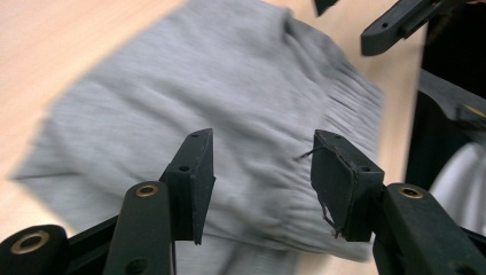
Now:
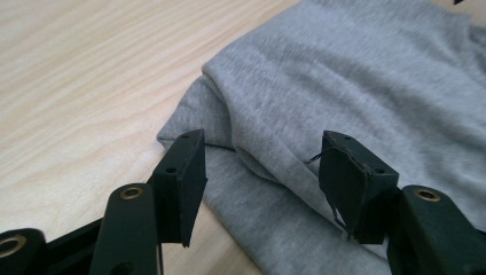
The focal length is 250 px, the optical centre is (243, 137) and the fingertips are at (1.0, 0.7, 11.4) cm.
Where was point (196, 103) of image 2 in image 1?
[47, 141]
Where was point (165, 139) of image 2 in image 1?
[24, 178]
